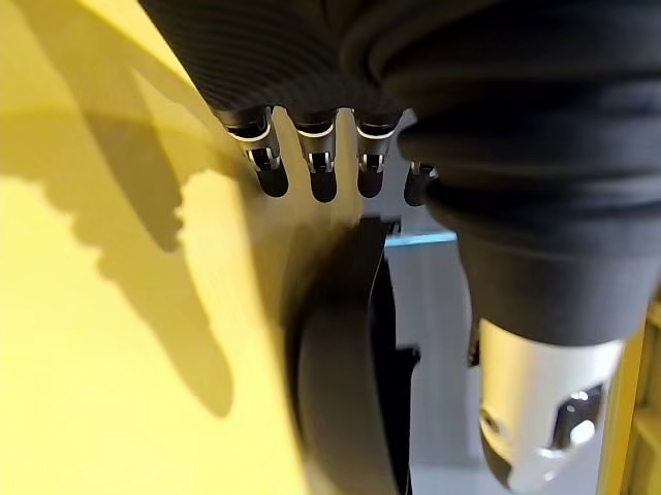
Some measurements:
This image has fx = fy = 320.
(1) Is the camera more than 18 cm away from pixel (195, 297)? Return JSON.
Solution: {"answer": false}
(2) camera-to-pixel (111, 208) minus camera-to-pixel (376, 37) in centimeters? Return JSON.
Solution: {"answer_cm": 4.3}
(3) Camera distance of pixel (584, 74) in centimeters? Return JSON.
Solution: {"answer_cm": 4.1}
(4) Does pixel (317, 232) or pixel (206, 358) sit farther from the camera? Return JSON.
Solution: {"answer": "pixel (317, 232)"}
(5) I'd like to know the distance between pixel (111, 208) and pixel (195, 297). (Unit: centimeters) Return JSON.
Solution: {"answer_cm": 4.8}
